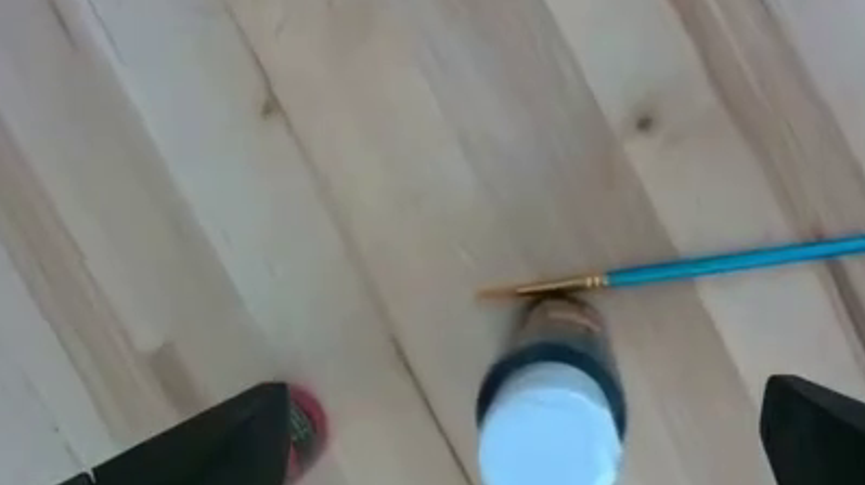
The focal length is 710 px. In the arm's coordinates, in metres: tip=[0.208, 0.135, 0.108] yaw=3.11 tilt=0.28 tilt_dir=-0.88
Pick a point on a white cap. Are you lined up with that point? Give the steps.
White cap: at (551, 440)
Where the gripper would land: (559, 368)
Gap right in the picture ≈ -0.001 m
Gap up in the picture ≈ -0.011 m
Picture right, in the arm's axes = (cos(yaw), sin(yaw)) = (cos(3.11), sin(3.11)) = (-1.000, 0.032)
Picture up, in the arm's axes = (-sin(yaw), cos(yaw)) = (-0.032, -1.000)
Move = gap right * picture right + gap up * picture up = -0.001 * (-1.000, 0.032) + (-0.011) * (-0.032, -1.000) = (0.001, 0.011) m
Target = tip + move = (0.208, 0.135) + (0.001, 0.011) = (0.209, 0.146) m
Distance to move = sqrt(0.001^2 + 0.011^2) = 0.011 m
Lined up (within 0.02 m)? 0.011 < 0.02, so yes
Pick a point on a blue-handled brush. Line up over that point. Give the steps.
Blue-handled brush: at (820, 250)
Where the gripper would land: (559, 368)
Gap right in the picture ≈ 0.071 m
Gap up in the picture ≈ 0.017 m
Picture right, in the arm's axes = (cos(yaw), sin(yaw)) = (cos(3.11), sin(3.11)) = (-1.000, 0.032)
Picture up, in the arm's axes = (-sin(yaw), cos(yaw)) = (-0.032, -1.000)
Move = gap right * picture right + gap up * picture up = 0.071 * (-1.000, 0.032) + 0.017 * (-0.032, -1.000) = (-0.072, -0.015) m
Target = tip + move = (0.208, 0.135) + (-0.072, -0.015) = (0.136, 0.120) m
Distance to move = sqrt((-0.072)^2 + (-0.015)^2) = 0.074 m
Already lined up (within 0.02 m)? 0.074 >= 0.02, so no
